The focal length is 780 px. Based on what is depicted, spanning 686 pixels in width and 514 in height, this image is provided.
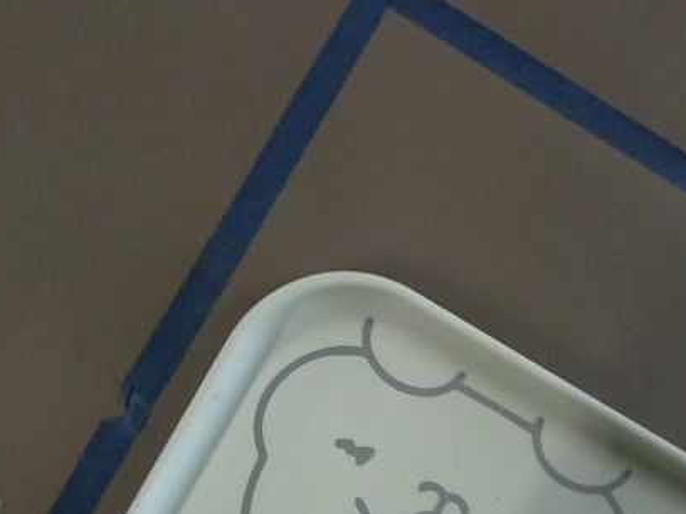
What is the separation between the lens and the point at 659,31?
22.3cm

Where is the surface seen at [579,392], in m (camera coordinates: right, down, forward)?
(0.064, 0.037, 0.208)

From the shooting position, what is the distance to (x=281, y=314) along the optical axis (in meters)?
0.21

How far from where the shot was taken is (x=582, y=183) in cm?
22.0

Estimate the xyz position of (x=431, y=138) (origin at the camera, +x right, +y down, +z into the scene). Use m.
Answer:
(0.025, -0.033, 0.218)

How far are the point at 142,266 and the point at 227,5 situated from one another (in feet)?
0.24

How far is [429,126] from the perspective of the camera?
218 millimetres

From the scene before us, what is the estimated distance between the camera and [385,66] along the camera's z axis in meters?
0.22

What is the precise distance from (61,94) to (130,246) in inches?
1.74

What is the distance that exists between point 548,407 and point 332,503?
65mm

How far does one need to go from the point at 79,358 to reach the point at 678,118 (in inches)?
7.07

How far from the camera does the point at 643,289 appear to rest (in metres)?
0.22

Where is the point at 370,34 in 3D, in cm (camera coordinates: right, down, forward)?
(0.8, -6.2, 21.9)

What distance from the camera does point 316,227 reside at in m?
0.21

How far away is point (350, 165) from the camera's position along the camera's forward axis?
217 millimetres

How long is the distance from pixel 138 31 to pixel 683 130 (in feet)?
0.51

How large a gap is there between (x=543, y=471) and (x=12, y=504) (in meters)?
0.14

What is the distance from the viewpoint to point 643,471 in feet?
0.70
